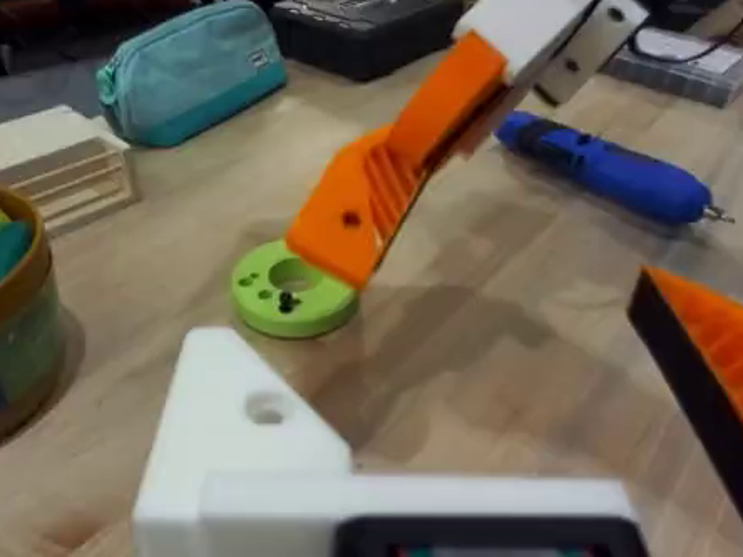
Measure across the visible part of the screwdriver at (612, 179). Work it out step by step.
Actual size ≈ 4.5 cm
Endpoints: (605, 198), (626, 149)
Apparent size = √((626 - 605)² + (198 - 149)²) = 53 px
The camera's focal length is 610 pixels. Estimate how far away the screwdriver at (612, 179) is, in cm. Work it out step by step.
Distance from the camera = focal length · actual size / apparent size = 610 · 4.5 / 53 = 51.8 cm
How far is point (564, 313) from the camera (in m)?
0.429
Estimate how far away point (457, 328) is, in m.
0.414
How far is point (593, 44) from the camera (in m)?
0.276
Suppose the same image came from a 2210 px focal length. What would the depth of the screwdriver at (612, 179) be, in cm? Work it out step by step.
Distance from the camera = focal length · actual size / apparent size = 2210 · 4.5 / 53 = 187.6 cm
